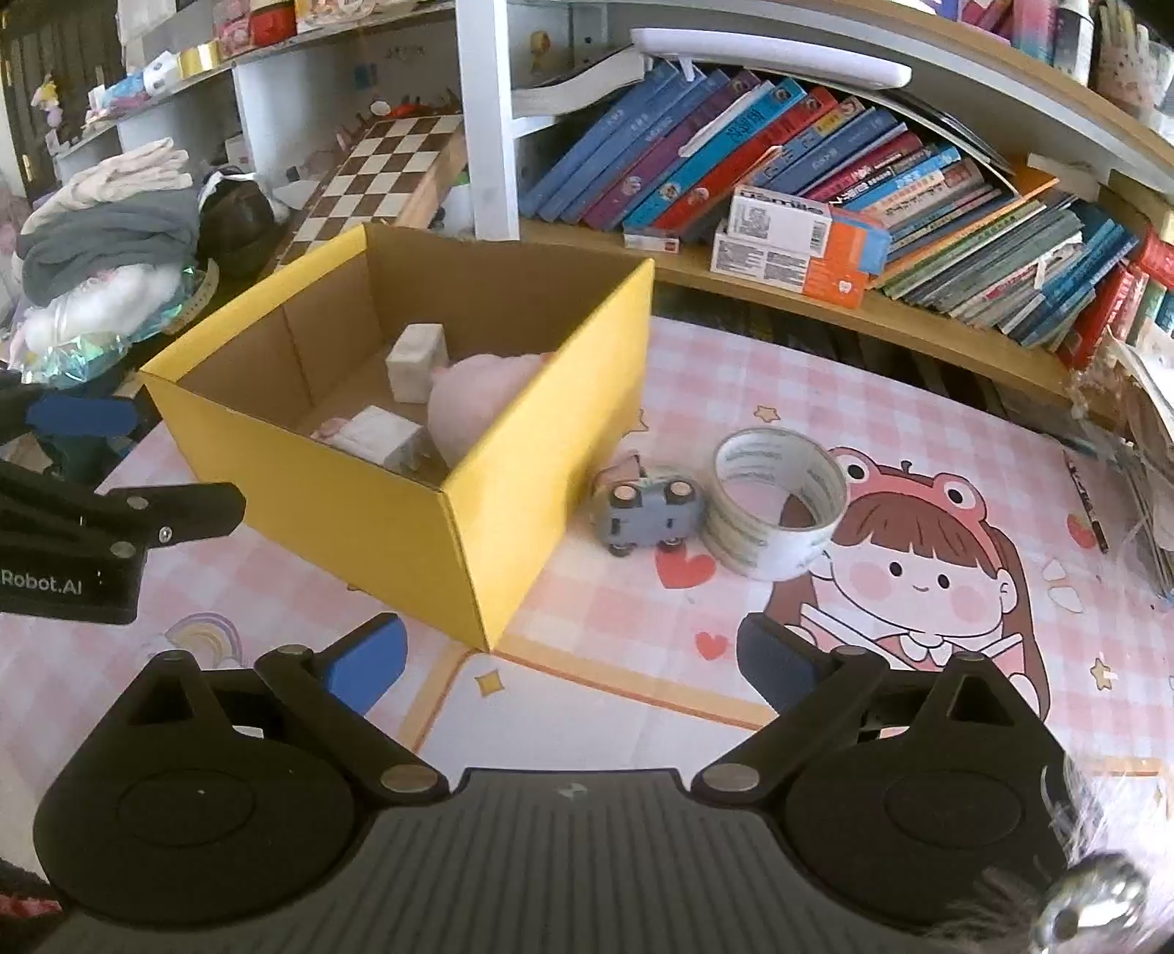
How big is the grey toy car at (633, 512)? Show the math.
Physical span ~ 6.0 cm
Edge pixels: (593, 519), (704, 501)
Span in pixels = sqrt((704 - 593)**2 + (519 - 501)**2) = 112 px
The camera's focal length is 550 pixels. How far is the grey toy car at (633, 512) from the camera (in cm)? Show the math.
Depth = focal length * physical span / span in pixels = 550 * 6.0 / 112 = 29.5 cm
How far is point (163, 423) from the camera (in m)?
0.398
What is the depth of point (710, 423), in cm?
38.2
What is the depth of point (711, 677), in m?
0.253
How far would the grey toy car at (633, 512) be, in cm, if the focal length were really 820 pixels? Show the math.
Depth = focal length * physical span / span in pixels = 820 * 6.0 / 112 = 43.9 cm
